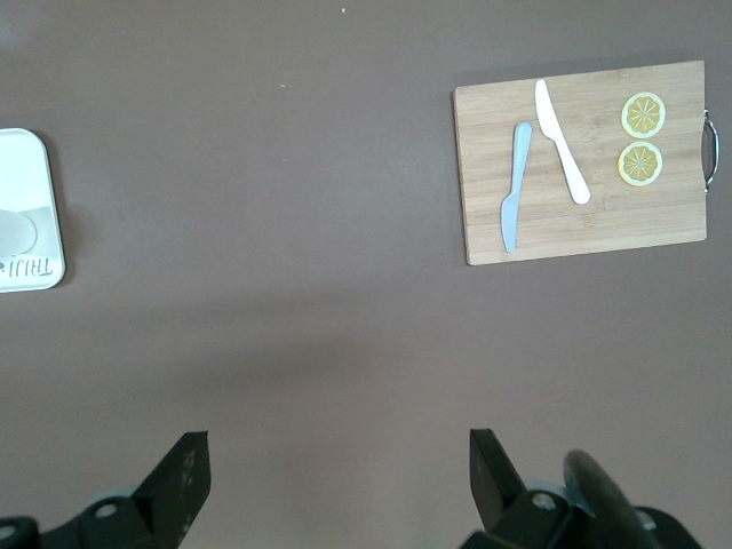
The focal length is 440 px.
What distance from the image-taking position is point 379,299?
62.9 cm

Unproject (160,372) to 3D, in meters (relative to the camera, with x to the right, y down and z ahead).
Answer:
(-0.302, 0.139, 0.640)

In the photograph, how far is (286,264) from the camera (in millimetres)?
623

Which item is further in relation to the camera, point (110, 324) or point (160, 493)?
point (110, 324)

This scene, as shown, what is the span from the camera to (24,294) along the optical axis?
2.051 ft

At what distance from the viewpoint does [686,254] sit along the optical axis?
0.623 m

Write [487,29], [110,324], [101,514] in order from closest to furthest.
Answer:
[101,514]
[487,29]
[110,324]

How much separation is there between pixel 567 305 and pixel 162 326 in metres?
0.581

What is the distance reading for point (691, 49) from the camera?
0.592m

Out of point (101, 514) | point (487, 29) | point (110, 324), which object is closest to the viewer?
point (101, 514)

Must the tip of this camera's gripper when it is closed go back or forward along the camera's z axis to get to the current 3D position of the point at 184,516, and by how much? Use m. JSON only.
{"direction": "back", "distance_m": 0.037}

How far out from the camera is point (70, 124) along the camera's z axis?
59.9cm

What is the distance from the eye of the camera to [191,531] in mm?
666

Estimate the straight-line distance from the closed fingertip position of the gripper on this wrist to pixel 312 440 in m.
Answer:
0.527

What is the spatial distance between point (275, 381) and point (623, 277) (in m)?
0.522

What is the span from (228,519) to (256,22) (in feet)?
2.348

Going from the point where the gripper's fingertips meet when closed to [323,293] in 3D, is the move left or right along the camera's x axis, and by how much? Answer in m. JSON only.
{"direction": "left", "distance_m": 0.054}

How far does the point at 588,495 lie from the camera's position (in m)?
0.169

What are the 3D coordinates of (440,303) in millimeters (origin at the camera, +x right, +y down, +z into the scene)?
(103, 39, 630)

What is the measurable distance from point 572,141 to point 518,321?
25.9cm

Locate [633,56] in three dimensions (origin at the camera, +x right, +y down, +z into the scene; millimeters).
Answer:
(358, -297, 593)

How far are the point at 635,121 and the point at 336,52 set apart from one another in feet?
1.360

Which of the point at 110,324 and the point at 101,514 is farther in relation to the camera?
the point at 110,324

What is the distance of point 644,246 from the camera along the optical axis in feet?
2.017

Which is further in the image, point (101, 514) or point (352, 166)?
point (352, 166)

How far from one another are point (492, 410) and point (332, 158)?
16.86 inches

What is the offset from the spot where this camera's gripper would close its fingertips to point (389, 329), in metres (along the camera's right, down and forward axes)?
(0.040, 0.017, 0.470)
